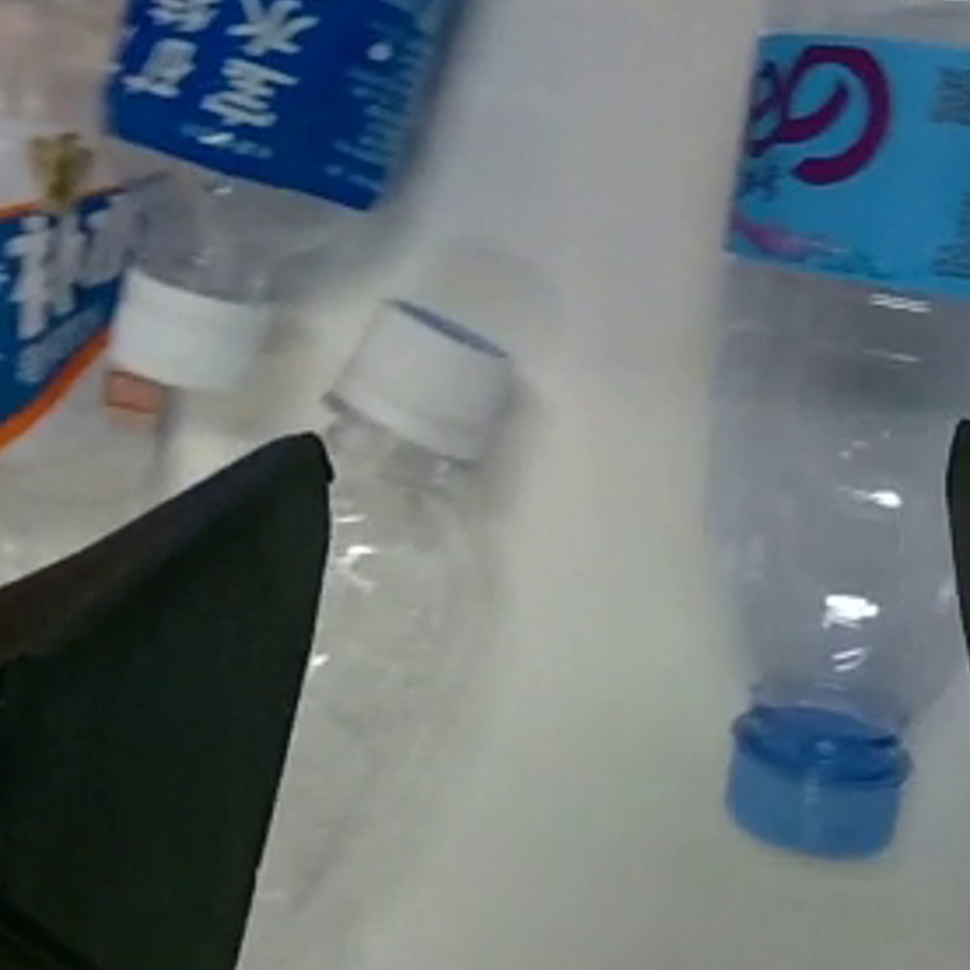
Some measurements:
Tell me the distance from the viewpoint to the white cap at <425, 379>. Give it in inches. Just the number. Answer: 10.1
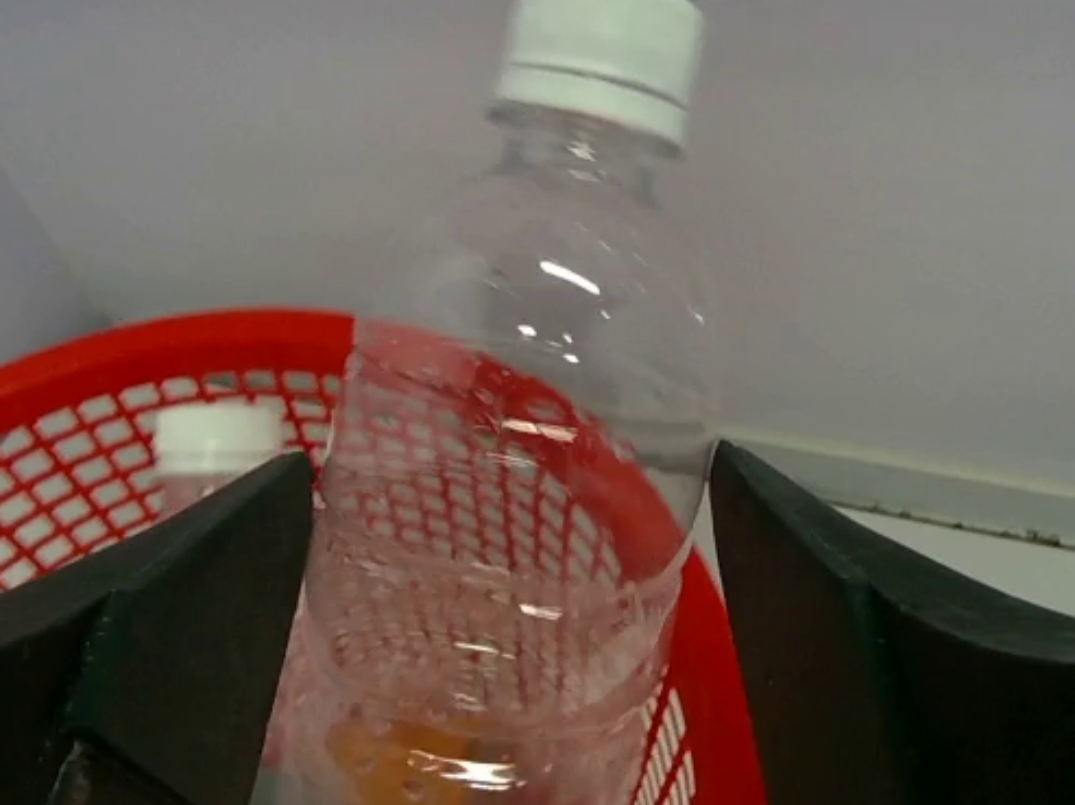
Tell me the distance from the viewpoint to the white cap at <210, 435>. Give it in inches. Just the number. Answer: 8.4
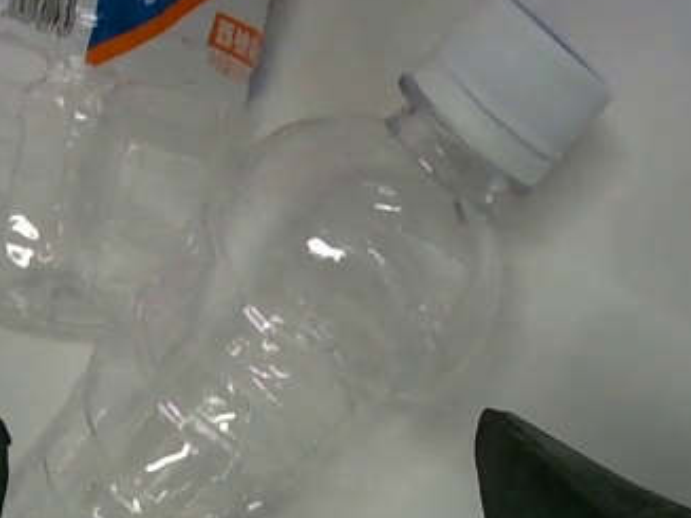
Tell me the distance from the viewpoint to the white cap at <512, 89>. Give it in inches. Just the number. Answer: 5.3
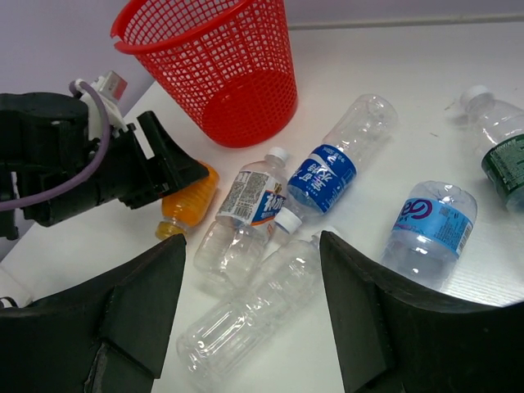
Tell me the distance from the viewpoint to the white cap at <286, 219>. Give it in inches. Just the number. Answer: 15.2
